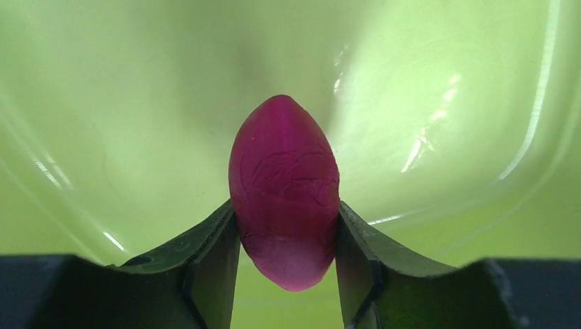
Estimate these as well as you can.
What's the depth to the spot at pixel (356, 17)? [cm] About 14.8 cm.
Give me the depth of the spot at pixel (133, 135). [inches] About 7.1 in.
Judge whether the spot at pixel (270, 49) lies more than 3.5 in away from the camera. Yes.
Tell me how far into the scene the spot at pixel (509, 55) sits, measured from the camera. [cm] About 15.8 cm.
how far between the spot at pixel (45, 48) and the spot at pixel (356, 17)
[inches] About 6.3 in.
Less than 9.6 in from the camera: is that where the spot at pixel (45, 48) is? Yes.
